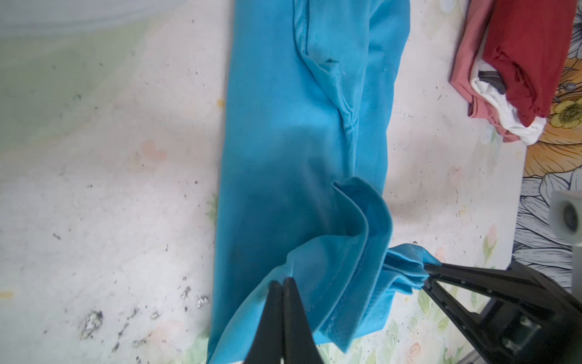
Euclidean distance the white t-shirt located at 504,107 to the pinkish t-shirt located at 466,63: 11.4 cm
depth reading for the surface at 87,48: 12.5 cm
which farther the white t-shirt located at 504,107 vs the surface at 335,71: the white t-shirt located at 504,107
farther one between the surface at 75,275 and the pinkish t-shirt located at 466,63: the pinkish t-shirt located at 466,63
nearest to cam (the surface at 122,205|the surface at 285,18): the surface at 122,205
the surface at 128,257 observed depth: 14.3 cm
